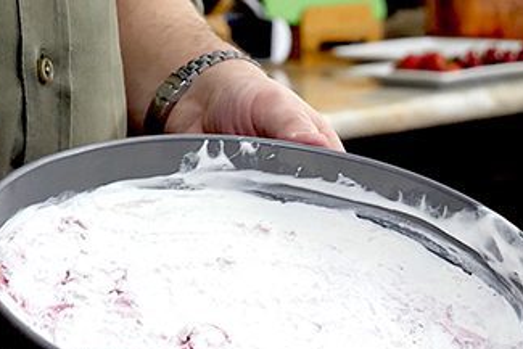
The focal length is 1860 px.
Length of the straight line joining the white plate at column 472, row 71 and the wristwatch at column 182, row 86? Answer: 972mm
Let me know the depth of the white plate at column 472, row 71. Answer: 1985mm
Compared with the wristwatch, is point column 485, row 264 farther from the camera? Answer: no
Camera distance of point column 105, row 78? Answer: 1010mm
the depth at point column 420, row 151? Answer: 1913mm
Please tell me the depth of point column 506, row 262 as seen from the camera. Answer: 878mm
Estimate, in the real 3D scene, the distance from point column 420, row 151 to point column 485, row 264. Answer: 1035mm
